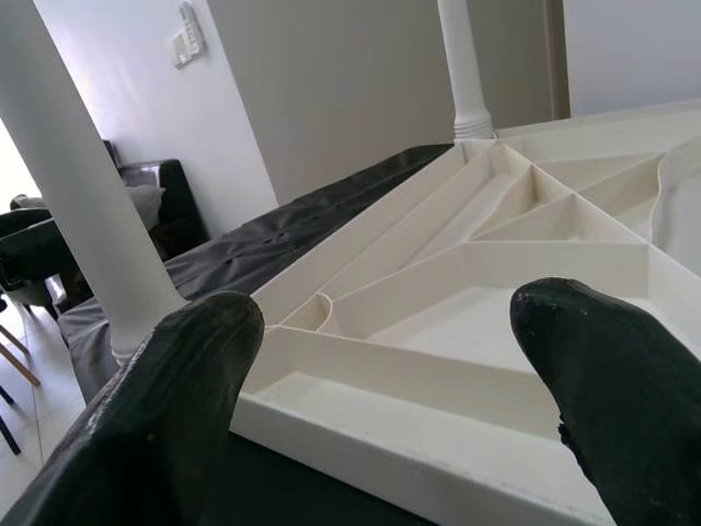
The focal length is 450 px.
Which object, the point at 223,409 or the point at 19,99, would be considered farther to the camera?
the point at 19,99

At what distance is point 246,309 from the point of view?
93 millimetres

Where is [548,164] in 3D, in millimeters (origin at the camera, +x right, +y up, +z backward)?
(172, 79, -381)

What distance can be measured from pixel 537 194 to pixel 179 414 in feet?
1.121

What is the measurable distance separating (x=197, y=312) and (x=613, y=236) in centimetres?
24.3

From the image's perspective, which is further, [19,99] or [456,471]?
[19,99]

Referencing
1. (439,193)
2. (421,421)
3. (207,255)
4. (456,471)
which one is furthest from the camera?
(207,255)

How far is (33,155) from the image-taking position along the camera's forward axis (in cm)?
19.9

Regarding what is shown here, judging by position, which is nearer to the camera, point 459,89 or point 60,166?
point 60,166

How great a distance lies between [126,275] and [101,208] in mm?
35

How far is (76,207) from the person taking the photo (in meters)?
0.208

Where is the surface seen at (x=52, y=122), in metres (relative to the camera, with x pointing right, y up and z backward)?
(-0.132, 0.060, -0.198)

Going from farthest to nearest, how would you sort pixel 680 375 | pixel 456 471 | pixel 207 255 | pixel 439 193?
1. pixel 207 255
2. pixel 439 193
3. pixel 456 471
4. pixel 680 375

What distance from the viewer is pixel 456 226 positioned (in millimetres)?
354

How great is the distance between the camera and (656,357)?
0.065 m

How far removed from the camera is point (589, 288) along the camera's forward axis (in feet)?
0.283

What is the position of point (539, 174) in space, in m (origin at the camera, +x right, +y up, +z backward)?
(0.150, 0.064, -0.346)

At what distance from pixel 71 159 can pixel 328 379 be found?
158 millimetres

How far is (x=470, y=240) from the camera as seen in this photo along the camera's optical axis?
10.51 inches

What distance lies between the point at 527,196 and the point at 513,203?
23 millimetres

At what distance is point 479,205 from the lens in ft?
1.259

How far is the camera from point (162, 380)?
0.064m

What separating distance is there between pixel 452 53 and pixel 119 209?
40.2cm
